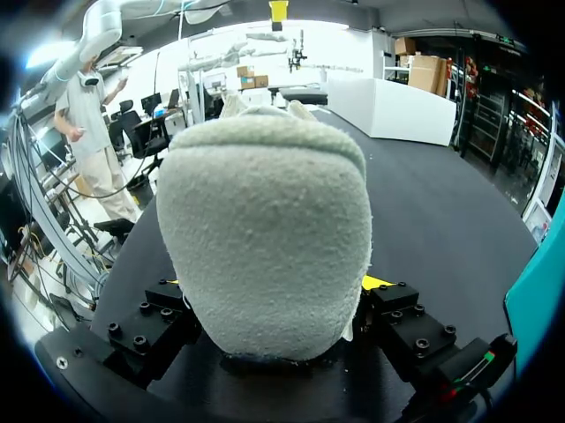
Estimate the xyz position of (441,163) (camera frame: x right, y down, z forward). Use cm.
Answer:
(33.8, -9.6, 28.6)

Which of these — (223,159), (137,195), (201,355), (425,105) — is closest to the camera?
(223,159)

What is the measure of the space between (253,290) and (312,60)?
4386 mm

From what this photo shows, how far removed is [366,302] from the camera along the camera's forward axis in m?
0.074

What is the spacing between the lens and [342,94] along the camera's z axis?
0.474m

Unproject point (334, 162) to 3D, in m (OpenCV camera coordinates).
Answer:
(0.013, -0.011, 0.045)

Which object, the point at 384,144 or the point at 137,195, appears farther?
the point at 137,195

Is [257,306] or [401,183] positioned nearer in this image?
[257,306]

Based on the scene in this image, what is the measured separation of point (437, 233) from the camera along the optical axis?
15.0cm

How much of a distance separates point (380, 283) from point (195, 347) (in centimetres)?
12.1

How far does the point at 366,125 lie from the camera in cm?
38.0

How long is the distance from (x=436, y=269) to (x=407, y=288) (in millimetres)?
96

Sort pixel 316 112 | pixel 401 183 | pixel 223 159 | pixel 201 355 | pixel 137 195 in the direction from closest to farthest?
pixel 223 159 < pixel 201 355 < pixel 401 183 < pixel 316 112 < pixel 137 195

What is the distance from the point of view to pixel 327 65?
303.3cm

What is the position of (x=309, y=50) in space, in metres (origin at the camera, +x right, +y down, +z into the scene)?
(0.539, -3.357, 2.906)

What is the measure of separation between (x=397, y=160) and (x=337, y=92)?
14.63 inches

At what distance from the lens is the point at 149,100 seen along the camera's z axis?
2.593 m

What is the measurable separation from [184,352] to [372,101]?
48.2 centimetres

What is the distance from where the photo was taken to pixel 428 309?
0.093 m

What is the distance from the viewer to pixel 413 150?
0.329 metres

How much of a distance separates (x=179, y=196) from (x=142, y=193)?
1804 mm

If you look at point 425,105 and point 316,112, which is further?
point 316,112

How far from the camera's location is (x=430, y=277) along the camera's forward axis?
4.51 inches
